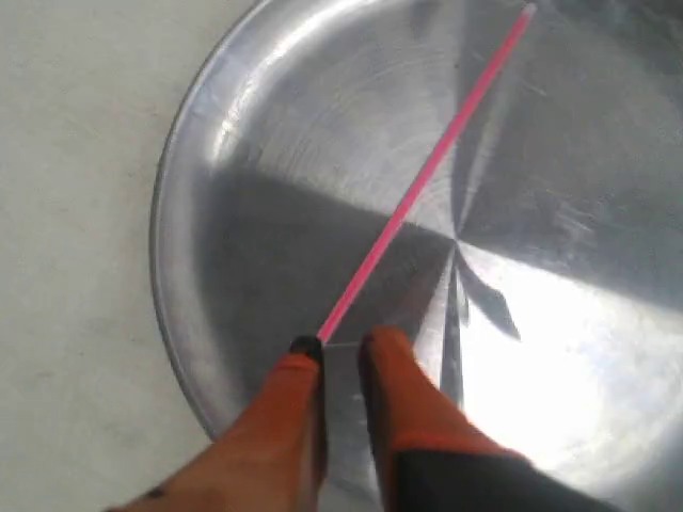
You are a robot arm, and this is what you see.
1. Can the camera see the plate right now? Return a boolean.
true
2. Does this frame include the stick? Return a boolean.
true
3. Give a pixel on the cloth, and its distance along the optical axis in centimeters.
no cloth in this image
